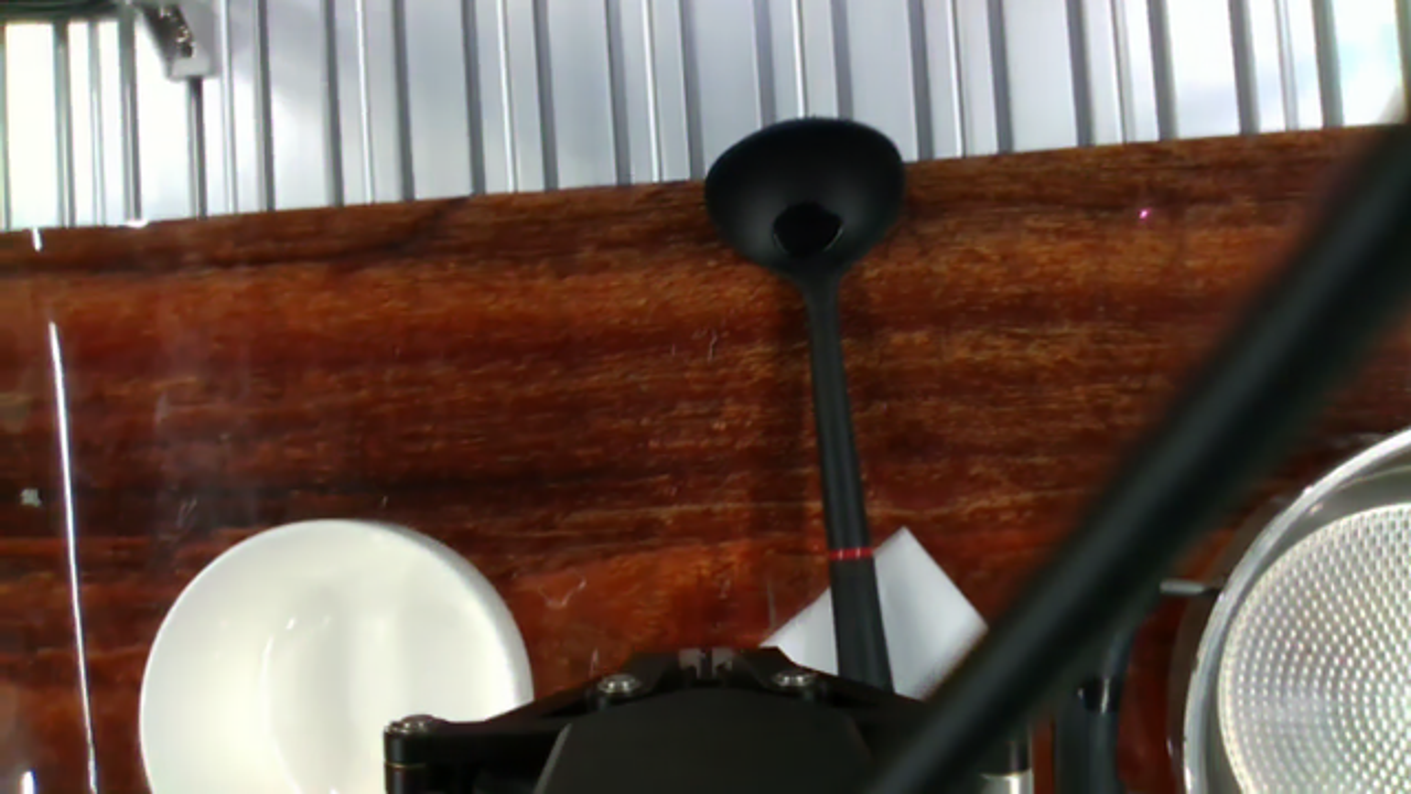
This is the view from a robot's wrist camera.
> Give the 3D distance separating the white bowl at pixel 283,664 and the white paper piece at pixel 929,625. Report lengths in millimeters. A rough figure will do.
335 millimetres
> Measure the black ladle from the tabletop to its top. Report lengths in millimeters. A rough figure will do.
46 millimetres
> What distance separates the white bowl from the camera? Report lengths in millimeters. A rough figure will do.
526 millimetres
